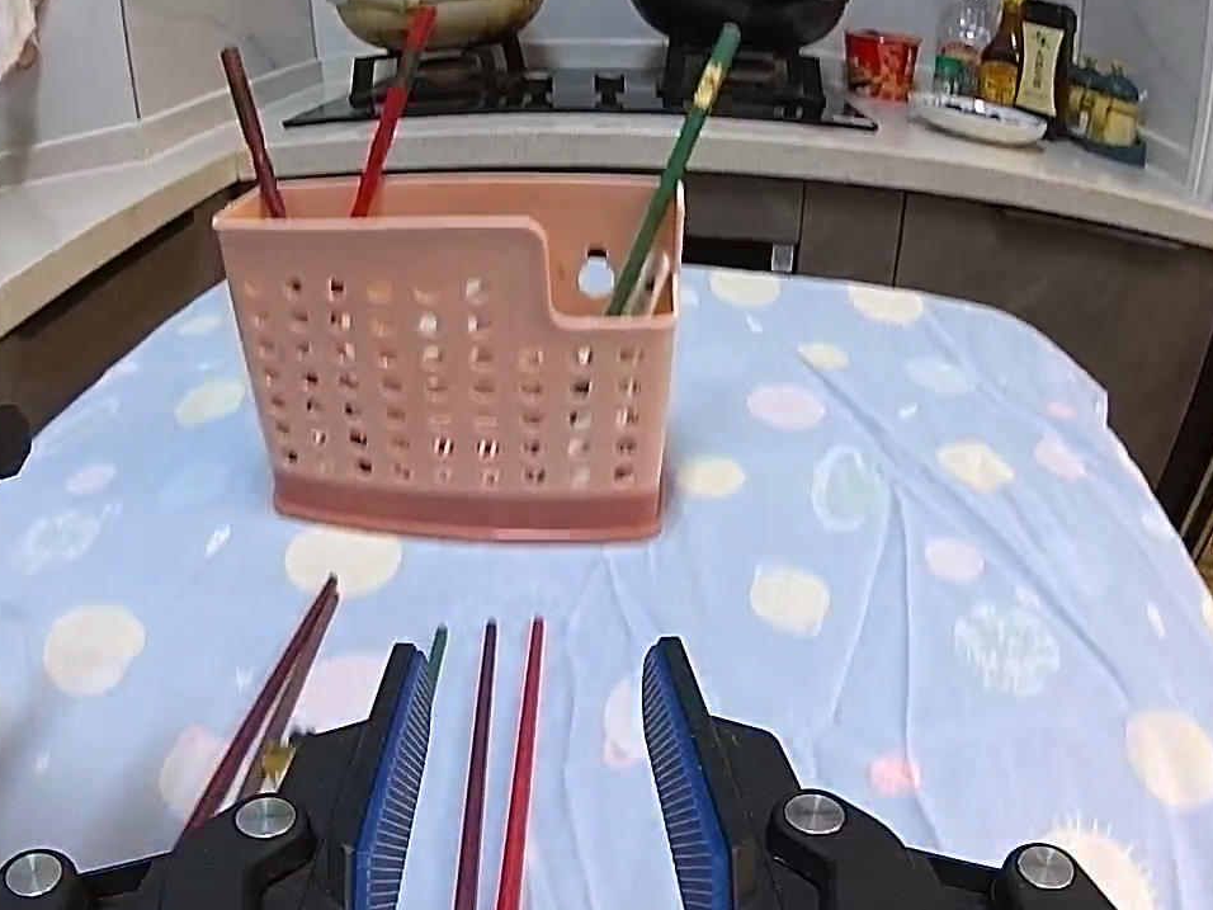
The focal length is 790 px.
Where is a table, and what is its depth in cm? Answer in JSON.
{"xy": [975, 586], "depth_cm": 31.2}
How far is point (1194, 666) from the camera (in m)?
0.258
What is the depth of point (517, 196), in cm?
32.4
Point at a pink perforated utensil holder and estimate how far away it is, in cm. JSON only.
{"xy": [454, 371], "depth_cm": 30.7}
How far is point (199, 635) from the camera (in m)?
0.305
